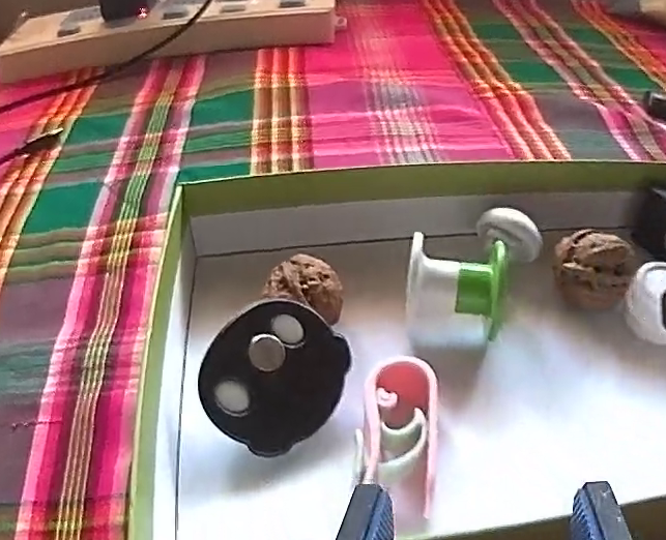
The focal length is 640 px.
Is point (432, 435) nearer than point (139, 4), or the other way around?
point (432, 435)

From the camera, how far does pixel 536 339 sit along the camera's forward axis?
21.0cm

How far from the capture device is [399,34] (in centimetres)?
43.4

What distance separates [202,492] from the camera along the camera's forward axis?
0.561 ft

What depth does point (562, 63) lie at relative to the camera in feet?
1.320

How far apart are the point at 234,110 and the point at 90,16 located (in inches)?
7.46

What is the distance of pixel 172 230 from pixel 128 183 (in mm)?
101

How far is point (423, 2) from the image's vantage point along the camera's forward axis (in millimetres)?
492

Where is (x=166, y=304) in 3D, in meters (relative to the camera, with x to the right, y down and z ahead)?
(-0.053, 0.010, 0.195)

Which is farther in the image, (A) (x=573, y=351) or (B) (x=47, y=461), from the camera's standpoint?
(A) (x=573, y=351)

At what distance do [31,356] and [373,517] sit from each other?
167mm

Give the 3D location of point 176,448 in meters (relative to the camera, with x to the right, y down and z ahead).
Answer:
(-0.048, 0.051, 0.179)

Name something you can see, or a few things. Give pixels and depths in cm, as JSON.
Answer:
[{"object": "white-and-green spool", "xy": [460, 289], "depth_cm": 19.8}, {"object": "power strip", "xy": [247, 26], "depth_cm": 40.8}, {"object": "pink clip", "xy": [403, 418], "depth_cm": 17.6}, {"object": "black disc", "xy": [273, 377], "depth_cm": 18.1}]

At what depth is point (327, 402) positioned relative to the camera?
18.3 cm

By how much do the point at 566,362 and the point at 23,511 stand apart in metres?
0.184

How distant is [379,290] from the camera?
0.756ft

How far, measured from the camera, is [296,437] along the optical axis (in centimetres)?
17.7

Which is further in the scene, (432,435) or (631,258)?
(631,258)
